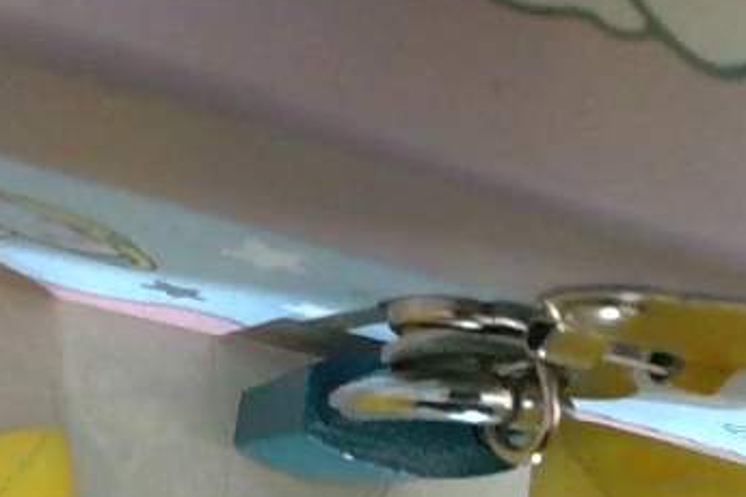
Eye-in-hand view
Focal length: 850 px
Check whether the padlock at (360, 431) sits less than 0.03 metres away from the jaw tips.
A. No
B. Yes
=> B
